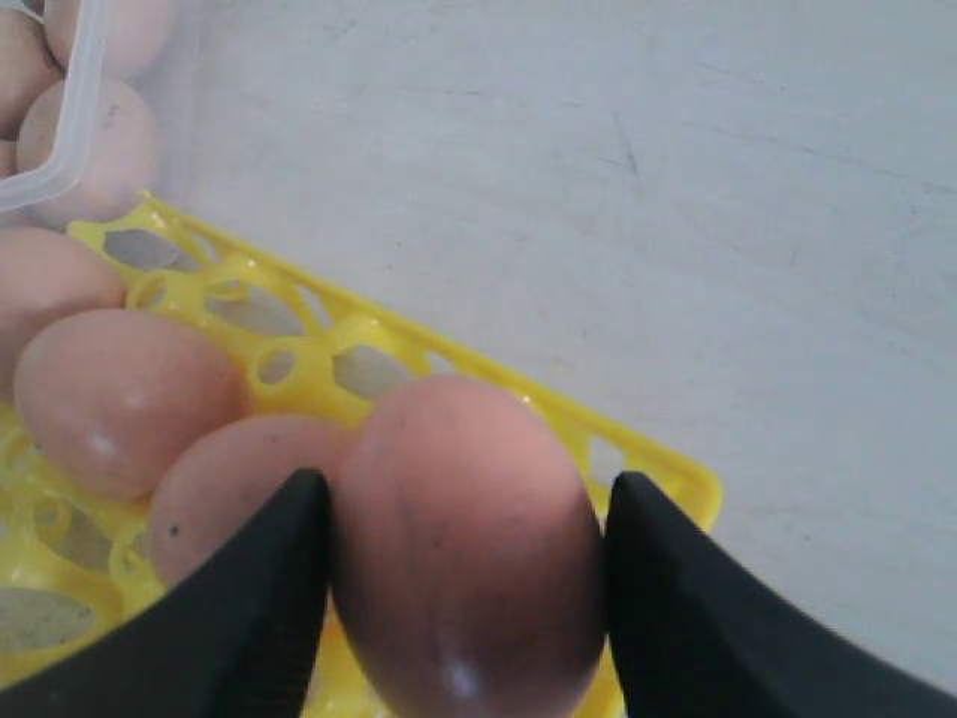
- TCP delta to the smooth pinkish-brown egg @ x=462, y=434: 0.1 centimeters left, 1.8 centimeters up, 0.3 centimeters back.
